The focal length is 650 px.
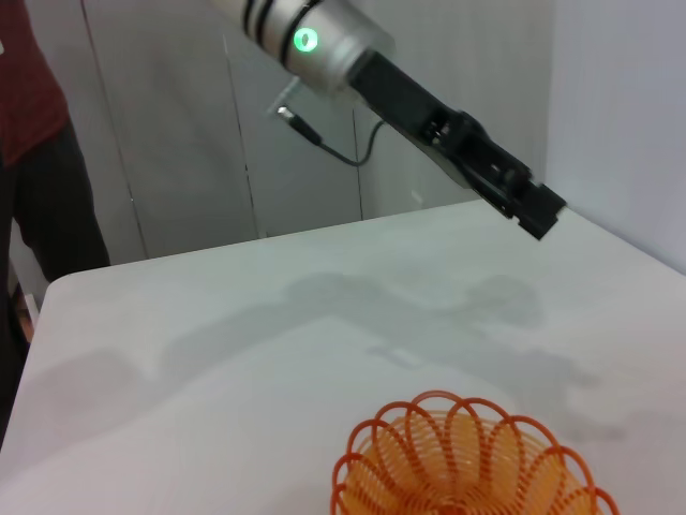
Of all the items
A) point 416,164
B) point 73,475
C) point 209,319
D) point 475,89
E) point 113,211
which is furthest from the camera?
point 113,211

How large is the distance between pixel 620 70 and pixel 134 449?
1.910 feet

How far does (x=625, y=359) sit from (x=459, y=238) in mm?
259

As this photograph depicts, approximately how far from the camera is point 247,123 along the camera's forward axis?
6.395ft

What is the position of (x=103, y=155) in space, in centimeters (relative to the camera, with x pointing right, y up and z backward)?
(-71.3, 30.2, -189.0)

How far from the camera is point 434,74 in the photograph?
4.933 ft

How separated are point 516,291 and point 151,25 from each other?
1469 mm

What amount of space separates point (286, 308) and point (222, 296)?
72 mm

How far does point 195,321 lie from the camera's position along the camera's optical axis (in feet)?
2.002

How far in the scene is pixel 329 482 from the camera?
0.424 metres

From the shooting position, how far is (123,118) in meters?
1.851

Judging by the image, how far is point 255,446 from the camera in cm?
45.6

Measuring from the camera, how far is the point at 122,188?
1.948 meters

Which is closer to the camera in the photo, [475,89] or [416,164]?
[475,89]

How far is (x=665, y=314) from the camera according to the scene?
58.1 centimetres

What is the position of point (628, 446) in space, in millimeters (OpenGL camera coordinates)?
(187, -126, -439)

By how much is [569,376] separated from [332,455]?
0.199 meters

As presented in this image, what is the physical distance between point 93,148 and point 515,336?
63.95 inches

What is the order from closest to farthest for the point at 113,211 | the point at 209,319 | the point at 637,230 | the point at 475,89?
1. the point at 209,319
2. the point at 637,230
3. the point at 475,89
4. the point at 113,211

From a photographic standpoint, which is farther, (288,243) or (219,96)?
(219,96)

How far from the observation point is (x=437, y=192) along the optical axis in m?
1.600

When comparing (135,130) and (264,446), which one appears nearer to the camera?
(264,446)

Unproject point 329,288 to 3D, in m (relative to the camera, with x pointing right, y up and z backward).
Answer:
(-0.021, -0.029, -0.653)
